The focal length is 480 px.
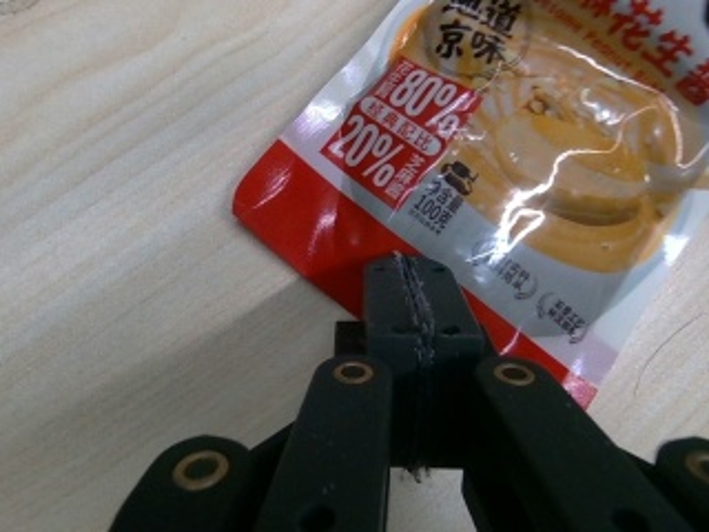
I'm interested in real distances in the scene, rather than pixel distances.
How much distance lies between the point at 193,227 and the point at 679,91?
0.12 metres

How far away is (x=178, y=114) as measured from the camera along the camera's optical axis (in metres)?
0.12

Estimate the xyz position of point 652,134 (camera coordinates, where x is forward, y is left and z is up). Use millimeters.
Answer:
(112, -70, 31)

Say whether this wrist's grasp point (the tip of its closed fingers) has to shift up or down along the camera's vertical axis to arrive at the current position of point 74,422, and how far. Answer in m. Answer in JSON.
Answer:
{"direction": "down", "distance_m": 0.026}

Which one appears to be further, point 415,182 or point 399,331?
point 415,182

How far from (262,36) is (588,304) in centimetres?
10.2

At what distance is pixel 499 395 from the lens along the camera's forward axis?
2.49 inches

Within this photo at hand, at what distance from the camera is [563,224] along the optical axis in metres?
0.11

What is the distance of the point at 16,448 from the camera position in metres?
0.10

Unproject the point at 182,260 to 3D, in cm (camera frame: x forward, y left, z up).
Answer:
(10.9, 3.9, 0.1)

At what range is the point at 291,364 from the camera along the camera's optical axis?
10.8cm

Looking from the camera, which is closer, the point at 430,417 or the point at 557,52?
the point at 430,417

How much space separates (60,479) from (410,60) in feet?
0.39

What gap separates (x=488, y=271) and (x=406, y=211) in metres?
0.02

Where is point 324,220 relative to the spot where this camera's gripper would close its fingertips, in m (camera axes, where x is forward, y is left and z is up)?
(-0.003, 0.019, 0.017)

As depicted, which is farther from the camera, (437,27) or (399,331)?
(437,27)

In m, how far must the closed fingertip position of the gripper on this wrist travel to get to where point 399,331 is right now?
0.04

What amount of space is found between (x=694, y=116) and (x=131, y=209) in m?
0.13

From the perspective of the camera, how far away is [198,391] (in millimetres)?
105

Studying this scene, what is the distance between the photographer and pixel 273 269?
0.365 ft

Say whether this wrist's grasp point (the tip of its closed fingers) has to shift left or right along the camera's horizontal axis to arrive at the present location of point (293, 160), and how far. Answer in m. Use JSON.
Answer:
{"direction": "left", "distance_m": 0.026}

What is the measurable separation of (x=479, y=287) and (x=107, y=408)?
8.3 cm

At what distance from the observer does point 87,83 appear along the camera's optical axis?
113 mm

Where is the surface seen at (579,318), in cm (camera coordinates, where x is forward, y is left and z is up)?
(10.9, -5.1, -1.2)

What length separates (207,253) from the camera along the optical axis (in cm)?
11.0
